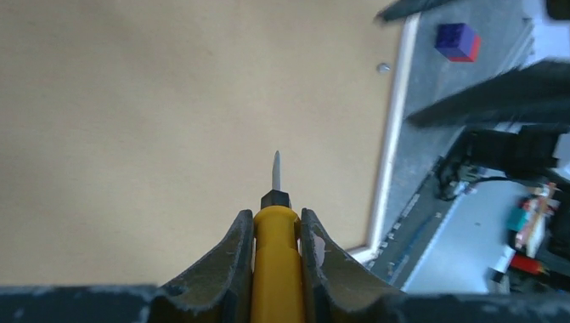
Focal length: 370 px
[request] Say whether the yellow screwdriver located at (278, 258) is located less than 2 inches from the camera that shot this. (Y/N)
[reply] N
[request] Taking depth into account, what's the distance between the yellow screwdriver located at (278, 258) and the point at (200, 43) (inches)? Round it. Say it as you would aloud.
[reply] Eight inches
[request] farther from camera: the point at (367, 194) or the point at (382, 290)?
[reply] The point at (367, 194)
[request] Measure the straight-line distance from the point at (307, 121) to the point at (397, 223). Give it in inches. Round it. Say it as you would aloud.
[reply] Ten inches
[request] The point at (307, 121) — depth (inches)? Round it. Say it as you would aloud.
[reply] Thirteen inches
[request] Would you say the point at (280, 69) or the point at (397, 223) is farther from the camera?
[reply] The point at (397, 223)
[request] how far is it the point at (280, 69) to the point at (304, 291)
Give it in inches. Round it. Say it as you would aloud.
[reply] Ten inches
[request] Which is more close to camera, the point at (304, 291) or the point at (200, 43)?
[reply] The point at (304, 291)
